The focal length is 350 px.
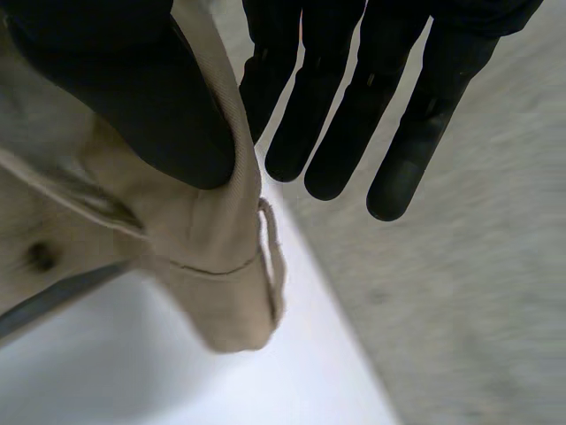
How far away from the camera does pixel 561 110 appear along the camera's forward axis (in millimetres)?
486

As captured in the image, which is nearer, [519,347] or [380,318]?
[519,347]

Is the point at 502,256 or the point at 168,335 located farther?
the point at 502,256

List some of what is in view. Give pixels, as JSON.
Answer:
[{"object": "button", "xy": [40, 257]}, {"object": "waistband", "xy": [213, 275]}]

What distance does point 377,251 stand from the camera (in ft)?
1.917

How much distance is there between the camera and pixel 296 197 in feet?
2.198

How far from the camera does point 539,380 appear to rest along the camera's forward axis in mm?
461

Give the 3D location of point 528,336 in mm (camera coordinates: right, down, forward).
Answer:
(340, 174, 472)

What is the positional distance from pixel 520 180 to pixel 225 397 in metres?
0.487

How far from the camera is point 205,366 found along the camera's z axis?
0.286 metres

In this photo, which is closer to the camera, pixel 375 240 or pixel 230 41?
pixel 375 240

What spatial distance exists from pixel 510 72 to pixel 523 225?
0.761ft

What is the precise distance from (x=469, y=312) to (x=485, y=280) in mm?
54

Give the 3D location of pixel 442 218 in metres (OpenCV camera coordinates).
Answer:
(0.254, 0.013, 0.542)

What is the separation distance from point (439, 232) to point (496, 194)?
9.6 cm

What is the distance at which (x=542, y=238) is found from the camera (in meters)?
0.478

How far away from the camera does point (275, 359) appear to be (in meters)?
0.368

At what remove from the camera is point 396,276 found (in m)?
0.564
